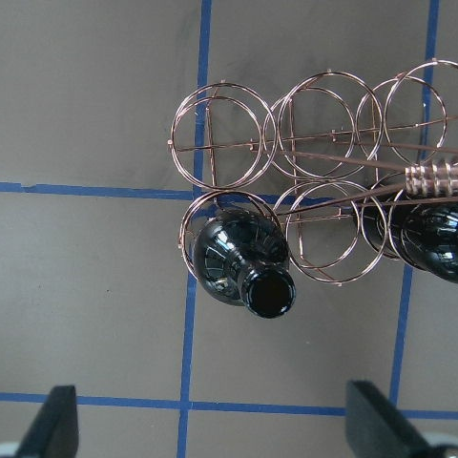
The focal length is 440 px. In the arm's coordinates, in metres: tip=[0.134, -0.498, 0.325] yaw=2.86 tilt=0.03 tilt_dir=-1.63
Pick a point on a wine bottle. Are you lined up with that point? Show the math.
Wine bottle: at (240, 250)
Spot straight below the gripper: (190, 264)
Gap right in the picture ≈ 0.031 m
Gap up in the picture ≈ 0.035 m
Picture right, in the arm's axes = (cos(yaw), sin(yaw)) = (cos(2.86), sin(2.86)) = (-0.961, 0.278)
Picture up, in the arm's axes = (-sin(yaw), cos(yaw)) = (-0.278, -0.961)
Move = gap right × picture right + gap up × picture up = 0.031 × (-0.961, 0.278) + 0.035 × (-0.278, -0.961) = (-0.040, -0.025) m
New position = tip + move = (0.134, -0.498) + (-0.040, -0.025) = (0.094, -0.523) m
Length of the move = √((-0.040)² + (-0.025)²) = 0.047 m
Lined up (within 0.02 m)? 0.047 ≥ 0.02, so no
